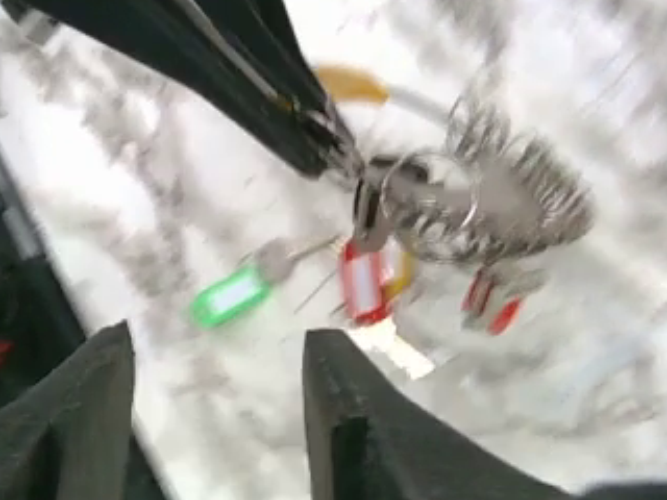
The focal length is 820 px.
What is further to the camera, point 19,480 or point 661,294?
point 661,294

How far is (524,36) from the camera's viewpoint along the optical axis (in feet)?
1.419

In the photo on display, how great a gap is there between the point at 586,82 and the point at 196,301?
0.778 ft

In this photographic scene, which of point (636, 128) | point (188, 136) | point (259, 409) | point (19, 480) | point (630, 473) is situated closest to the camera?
point (19, 480)

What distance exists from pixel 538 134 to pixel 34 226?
34.2 cm

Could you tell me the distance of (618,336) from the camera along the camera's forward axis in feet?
1.252

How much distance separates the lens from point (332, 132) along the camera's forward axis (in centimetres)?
21.0

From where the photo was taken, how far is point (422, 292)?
42.5 cm

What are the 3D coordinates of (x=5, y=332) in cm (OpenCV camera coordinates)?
(-21.9, 5.5, 52.9)

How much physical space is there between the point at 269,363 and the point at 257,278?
0.159 feet

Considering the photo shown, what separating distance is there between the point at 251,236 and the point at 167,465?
0.461 feet

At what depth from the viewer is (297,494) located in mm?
430

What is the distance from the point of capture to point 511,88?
430mm

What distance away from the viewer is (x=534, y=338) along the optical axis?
1.302 ft

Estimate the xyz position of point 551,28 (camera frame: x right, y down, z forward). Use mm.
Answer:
(110, -113, 428)

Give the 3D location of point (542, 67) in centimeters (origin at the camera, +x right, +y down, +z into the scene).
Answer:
(10.5, -9.2, 42.5)

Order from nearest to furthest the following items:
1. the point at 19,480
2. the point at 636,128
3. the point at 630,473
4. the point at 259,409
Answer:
the point at 19,480 < the point at 630,473 < the point at 636,128 < the point at 259,409

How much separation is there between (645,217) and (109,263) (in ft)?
1.032

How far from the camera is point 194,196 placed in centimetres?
50.1

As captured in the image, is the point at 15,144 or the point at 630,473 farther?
the point at 15,144

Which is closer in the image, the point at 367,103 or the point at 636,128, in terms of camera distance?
the point at 636,128

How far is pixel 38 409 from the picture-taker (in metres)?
0.098

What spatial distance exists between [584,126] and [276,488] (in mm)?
242
